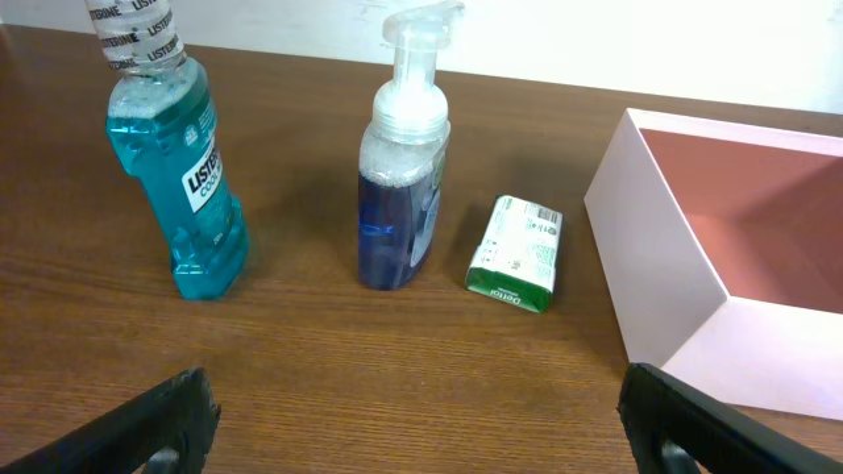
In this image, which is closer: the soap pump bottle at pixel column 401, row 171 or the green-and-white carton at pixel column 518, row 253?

soap pump bottle

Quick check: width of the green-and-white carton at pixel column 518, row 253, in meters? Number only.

0.055

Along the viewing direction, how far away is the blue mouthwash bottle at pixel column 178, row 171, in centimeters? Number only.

21.6

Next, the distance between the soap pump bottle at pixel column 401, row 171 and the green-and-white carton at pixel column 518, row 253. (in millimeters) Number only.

114

